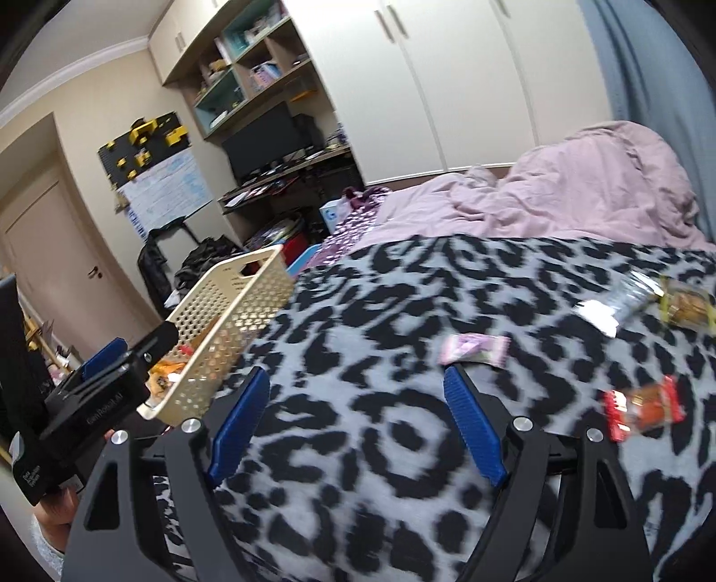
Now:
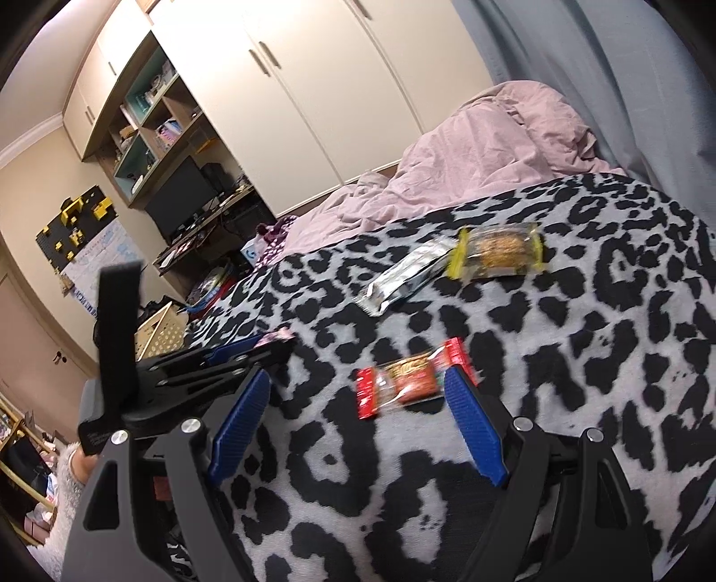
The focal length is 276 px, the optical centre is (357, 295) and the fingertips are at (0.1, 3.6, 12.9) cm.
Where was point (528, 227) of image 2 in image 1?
[702, 292]
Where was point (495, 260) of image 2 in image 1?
[689, 314]
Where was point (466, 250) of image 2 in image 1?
[670, 298]
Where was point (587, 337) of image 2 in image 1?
out of view
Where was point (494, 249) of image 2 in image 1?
[692, 306]
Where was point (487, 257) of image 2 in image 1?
[685, 310]
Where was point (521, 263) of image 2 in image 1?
[701, 322]
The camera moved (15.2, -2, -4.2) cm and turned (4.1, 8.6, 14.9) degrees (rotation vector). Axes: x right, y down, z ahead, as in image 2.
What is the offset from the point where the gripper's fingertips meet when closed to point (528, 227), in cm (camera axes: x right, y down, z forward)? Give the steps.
Match in image 1: (702, 292)
Lens distortion: too large to triangulate
Depth by eye ≈ 17.1 cm
Right of the camera ≈ 12.7 cm
Down from the camera ≈ -5.0 cm
Offset = (right, down, depth) − fingertips = (12.7, -5.0, 17.1) − (0.1, 3.6, 12.9) = (12.6, -8.6, 4.2) cm
Would the fingertips close on that exact spot? no
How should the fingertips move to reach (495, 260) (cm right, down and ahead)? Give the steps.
Match in image 1: (689, 314)
Lens distortion: too large to triangulate
Depth by eye ≈ 17.2 cm
Right of the camera ≈ 9.5 cm
Down from the camera ≈ -2.4 cm
Offset = (right, down, depth) − fingertips = (9.5, -2.4, 17.2) − (0.1, 3.6, 12.9) = (9.4, -6.0, 4.3) cm
Would the fingertips close on that exact spot? no
